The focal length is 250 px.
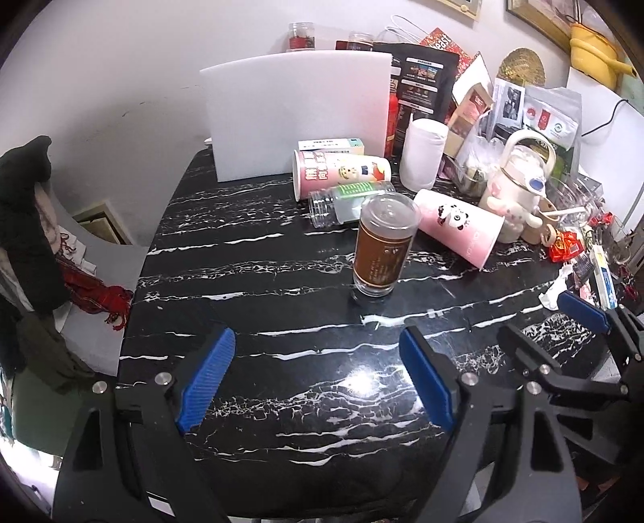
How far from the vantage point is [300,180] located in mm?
369

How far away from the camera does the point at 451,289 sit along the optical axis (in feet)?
0.997

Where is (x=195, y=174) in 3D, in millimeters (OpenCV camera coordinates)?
(-293, -200, 519)

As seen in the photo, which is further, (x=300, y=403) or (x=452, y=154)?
(x=452, y=154)

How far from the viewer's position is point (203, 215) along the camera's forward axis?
0.418 metres

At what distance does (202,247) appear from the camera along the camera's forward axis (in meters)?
0.366

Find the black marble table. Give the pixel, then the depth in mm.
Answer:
(282,322), 285 mm

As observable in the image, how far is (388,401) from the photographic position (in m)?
0.221

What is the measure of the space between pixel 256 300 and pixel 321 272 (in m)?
0.093

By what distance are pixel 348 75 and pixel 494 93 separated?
368mm

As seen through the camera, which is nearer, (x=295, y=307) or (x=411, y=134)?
(x=295, y=307)

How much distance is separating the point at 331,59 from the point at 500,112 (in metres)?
0.426

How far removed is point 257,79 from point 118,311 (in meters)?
0.753

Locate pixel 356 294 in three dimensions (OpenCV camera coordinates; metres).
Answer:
(0.048, 0.047, 0.307)

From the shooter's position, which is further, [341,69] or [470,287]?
[341,69]

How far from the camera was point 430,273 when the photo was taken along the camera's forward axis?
0.323 m

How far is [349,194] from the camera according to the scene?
0.345 meters

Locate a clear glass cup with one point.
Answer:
(382,246)

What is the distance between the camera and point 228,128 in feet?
1.351
